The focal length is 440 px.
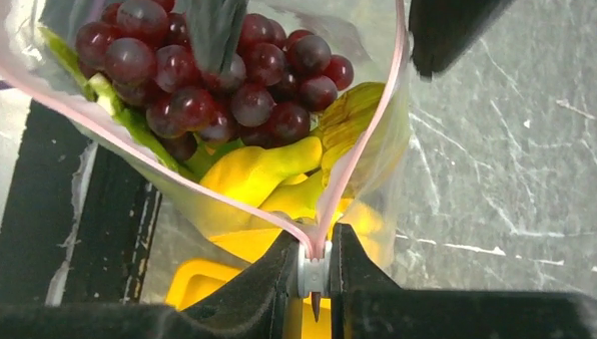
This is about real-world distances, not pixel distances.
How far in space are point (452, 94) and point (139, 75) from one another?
427 mm

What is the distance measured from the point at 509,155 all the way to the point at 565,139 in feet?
0.358

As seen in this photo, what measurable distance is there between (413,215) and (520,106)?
221 mm

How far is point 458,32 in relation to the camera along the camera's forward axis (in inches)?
4.52

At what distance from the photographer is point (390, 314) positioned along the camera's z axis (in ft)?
0.116

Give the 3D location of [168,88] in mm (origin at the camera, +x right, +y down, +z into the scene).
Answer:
(-58, -36, 203)

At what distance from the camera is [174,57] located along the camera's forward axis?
7.78 inches

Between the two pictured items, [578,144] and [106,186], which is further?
[578,144]

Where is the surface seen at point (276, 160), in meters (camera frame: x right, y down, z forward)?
(-0.010, -0.004, 0.216)

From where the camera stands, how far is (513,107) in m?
0.558

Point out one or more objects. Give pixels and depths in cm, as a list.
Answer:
- zipper (315, 275): 12.2 cm
- food (252, 89): 21.3 cm

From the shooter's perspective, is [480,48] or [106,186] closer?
[106,186]

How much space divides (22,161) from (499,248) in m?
0.534

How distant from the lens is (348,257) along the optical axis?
0.105 metres

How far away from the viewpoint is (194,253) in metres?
0.432

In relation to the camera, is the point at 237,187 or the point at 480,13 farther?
the point at 237,187

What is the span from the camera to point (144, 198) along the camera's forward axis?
0.419m

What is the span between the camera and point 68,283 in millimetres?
397
